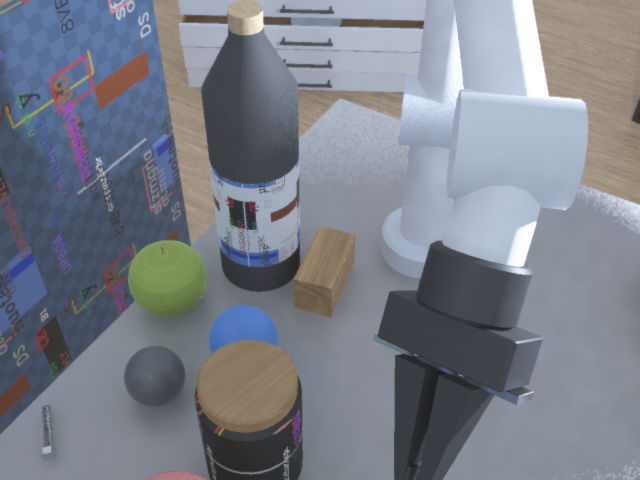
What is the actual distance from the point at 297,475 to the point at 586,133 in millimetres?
386

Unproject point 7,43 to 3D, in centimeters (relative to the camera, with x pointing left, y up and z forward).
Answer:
(39.6, 24.9, 97.3)

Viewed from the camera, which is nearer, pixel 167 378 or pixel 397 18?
pixel 167 378

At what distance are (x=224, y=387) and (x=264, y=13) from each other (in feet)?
6.244

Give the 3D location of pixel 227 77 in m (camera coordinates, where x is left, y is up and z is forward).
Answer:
(0.080, 0.140, 0.660)

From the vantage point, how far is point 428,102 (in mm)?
706

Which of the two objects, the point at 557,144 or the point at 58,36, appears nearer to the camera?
the point at 557,144

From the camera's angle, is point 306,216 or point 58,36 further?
point 58,36

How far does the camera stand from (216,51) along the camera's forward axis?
238.4 centimetres

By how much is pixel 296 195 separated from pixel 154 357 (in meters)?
0.211

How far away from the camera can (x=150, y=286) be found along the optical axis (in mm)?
757

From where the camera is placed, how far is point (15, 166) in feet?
3.492

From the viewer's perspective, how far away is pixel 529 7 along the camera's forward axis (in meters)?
0.525

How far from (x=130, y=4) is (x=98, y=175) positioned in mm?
272

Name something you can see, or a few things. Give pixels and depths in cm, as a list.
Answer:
- block (324, 271): 79.1 cm
- ball (154, 376): 69.3 cm

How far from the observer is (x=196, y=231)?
6.719 feet

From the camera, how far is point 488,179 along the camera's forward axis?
0.466 meters

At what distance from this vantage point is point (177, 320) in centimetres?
80.3
